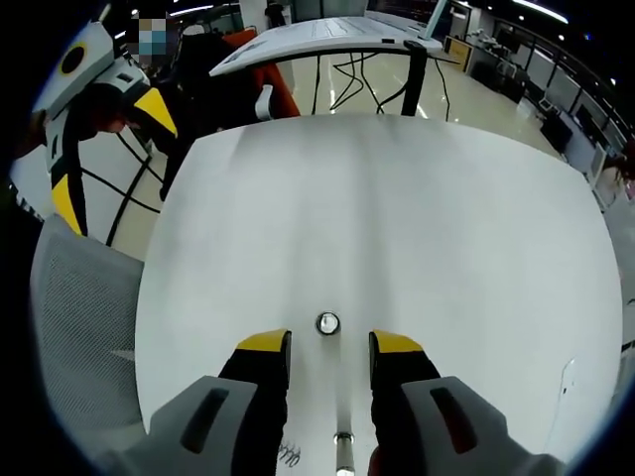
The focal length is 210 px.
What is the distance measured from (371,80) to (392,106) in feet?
2.408

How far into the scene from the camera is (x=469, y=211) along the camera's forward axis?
0.677 ft

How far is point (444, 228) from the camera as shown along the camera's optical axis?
199mm

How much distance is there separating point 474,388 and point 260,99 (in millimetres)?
975

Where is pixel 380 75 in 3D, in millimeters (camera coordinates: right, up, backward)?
(752, 2304, -2139)

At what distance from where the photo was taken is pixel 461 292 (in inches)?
6.65

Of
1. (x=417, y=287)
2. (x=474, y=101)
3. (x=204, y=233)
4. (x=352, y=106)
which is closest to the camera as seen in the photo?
(x=417, y=287)

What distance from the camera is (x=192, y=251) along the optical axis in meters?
0.202

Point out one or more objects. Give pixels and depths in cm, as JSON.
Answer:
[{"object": "upright pin", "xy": [327, 321], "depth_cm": 16.5}]

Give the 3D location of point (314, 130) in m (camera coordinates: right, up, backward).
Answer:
(-0.017, 0.166, -0.277)

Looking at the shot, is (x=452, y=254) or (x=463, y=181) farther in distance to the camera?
(x=463, y=181)

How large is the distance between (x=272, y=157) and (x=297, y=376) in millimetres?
253

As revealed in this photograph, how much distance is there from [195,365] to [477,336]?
0.273 metres

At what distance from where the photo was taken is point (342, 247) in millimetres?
195

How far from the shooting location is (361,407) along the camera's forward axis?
0.133 m

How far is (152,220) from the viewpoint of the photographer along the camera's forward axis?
4.055ft

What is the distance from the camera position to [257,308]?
174mm

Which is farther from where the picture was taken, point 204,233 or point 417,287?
point 204,233
